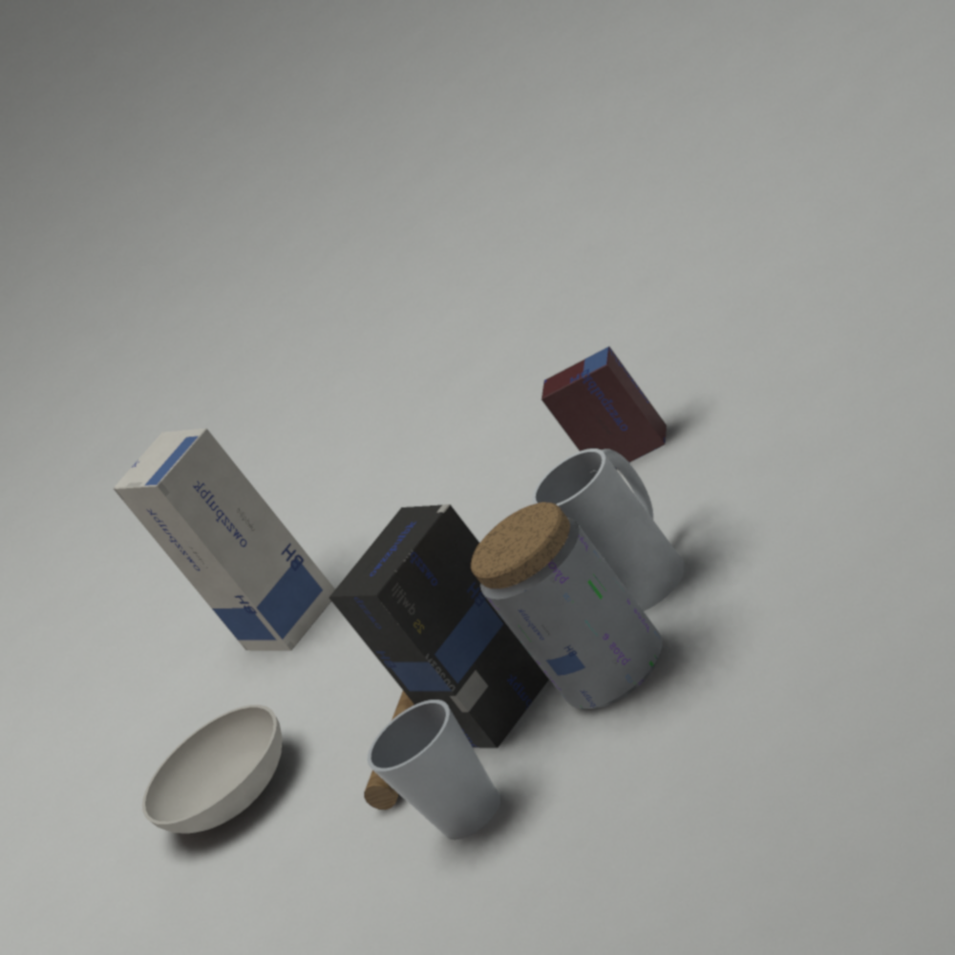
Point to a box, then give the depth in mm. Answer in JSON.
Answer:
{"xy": [225, 540], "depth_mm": 2871}

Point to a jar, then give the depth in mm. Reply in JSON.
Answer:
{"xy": [566, 605], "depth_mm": 2483}

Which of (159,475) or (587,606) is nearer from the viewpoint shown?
(587,606)

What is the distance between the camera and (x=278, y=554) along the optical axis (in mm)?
2903

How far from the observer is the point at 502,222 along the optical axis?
3366mm

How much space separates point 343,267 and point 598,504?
1010 millimetres

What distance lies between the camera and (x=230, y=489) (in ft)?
9.43

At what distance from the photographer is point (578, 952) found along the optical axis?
230.3 centimetres

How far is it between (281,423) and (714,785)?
1.04 m

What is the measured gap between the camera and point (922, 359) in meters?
2.66

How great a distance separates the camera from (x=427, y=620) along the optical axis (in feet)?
8.33

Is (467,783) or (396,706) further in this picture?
(396,706)

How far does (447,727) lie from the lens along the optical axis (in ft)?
8.11

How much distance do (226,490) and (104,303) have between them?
1037 millimetres

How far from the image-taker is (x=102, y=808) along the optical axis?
2889 mm

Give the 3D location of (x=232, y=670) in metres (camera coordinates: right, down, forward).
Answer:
(-0.209, 0.165, 2.946)

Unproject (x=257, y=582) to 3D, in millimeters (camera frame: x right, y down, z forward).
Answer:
(-184, 87, 2889)

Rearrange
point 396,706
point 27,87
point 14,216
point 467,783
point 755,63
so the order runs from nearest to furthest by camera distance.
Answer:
point 467,783 < point 396,706 < point 755,63 < point 14,216 < point 27,87

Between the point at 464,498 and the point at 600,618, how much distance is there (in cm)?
46.2
